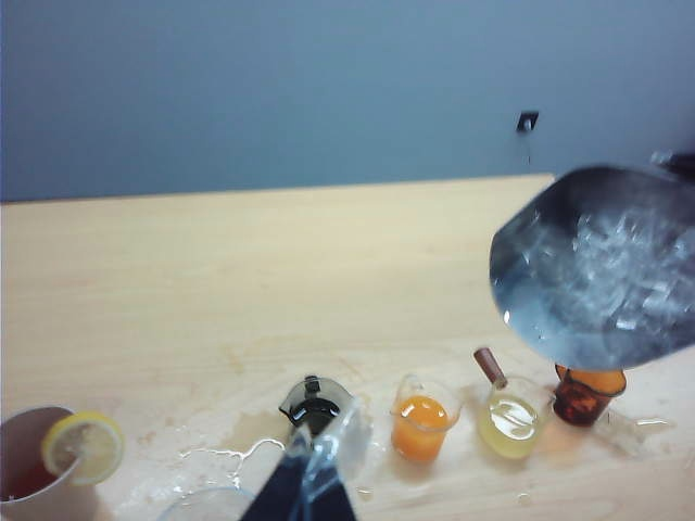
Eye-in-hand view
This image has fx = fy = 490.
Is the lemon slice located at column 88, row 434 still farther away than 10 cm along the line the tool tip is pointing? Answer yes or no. yes
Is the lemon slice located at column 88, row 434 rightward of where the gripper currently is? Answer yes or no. no
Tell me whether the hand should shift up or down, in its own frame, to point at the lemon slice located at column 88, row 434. down
